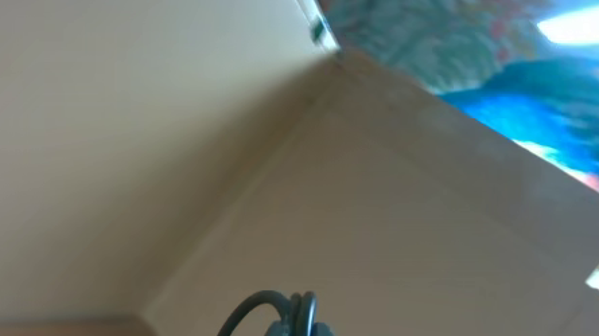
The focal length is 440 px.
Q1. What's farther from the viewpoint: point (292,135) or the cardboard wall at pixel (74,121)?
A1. Farther: point (292,135)

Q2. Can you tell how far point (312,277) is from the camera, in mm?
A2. Depth: 906 mm.

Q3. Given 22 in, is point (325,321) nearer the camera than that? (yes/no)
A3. no

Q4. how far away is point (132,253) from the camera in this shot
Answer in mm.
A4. Somewhere near 867 mm.

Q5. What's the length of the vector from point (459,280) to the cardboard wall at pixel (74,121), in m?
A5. 0.699 m or so.

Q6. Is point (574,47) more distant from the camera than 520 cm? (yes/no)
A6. no

